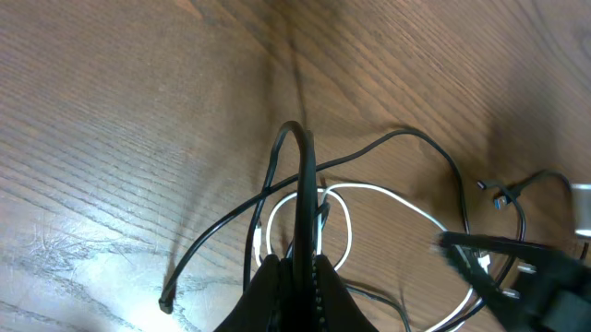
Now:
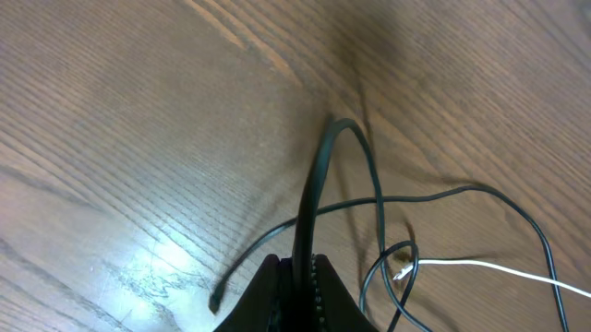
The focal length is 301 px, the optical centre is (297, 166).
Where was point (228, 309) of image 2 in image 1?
[148, 271]
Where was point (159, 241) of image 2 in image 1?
[49, 210]
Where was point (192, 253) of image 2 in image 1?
[95, 218]
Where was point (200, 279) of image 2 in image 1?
[110, 245]
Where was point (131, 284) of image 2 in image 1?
[21, 263]
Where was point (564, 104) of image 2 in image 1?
[469, 34]
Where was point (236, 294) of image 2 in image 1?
[158, 255]
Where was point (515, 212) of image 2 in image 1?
[428, 141]
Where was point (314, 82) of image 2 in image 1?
[215, 12]
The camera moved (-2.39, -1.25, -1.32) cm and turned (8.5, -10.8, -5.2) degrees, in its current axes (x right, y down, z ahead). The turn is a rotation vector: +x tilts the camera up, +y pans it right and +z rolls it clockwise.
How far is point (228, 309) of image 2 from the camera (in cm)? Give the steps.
In image 1: (148, 271)
Lens distortion: small
Corrected for the turn = (148, 271) rotated by (-8.5, 10.8, 5.2) degrees = (196, 302)
Disparity in x = 196 - 228 = -32 px
Pixels from centre = 196 - 297 = -101 px
Depth = (focal length * move right - pixels from centre * move ahead) / disparity = (301 * (-2.39) - (-101) * (-1.32)) / (-32) = (-719.39 - 133.32) / (-32) = -852.71 / (-32) = 26.6 cm
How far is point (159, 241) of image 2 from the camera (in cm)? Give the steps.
In image 1: (49, 210)
Lens distortion: small
Corrected for the turn = (49, 210) rotated by (-8.5, 10.8, 5.2) degrees = (123, 230)
Disparity in x = 123 - 159 = -36 px
Pixels from centre = 123 - 297 = -174 px
Depth = (focal length * move right - pixels from centre * move ahead) / disparity = (301 * (-2.39) - (-174) * (-1.32)) / (-36) = (-719.39 - 229.68) / (-36) = -949.07 / (-36) = 26.4 cm
